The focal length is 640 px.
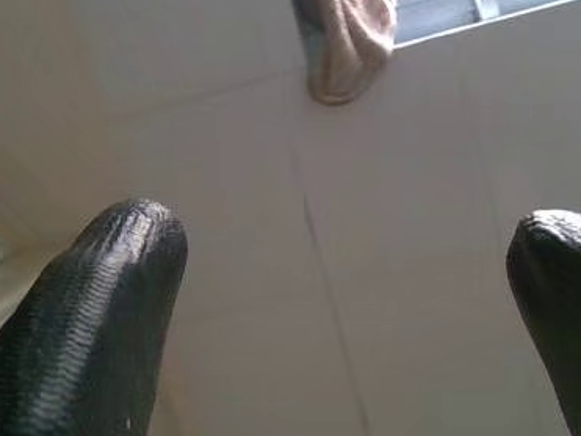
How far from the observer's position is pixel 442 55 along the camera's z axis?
62.7 centimetres

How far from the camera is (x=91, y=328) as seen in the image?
67 millimetres

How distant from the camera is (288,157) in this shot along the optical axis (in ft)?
2.22

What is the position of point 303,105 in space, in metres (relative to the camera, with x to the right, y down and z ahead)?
(0.013, -0.116, 0.656)

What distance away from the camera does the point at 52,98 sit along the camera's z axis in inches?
29.43

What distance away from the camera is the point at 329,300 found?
2.381 feet

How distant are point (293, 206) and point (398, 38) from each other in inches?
8.83

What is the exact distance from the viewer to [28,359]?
6.2 centimetres

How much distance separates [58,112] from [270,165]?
0.880ft

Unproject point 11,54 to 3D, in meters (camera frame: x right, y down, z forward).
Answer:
(-0.330, -0.194, 0.749)

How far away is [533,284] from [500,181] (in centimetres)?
59.4

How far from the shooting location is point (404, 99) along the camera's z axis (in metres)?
0.64

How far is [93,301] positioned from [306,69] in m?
0.60

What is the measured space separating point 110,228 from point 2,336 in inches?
0.90

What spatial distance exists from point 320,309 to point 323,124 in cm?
21.2

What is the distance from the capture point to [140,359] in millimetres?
79

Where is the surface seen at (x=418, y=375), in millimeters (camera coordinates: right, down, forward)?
(148, 180, 746)

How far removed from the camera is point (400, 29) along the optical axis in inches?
27.76
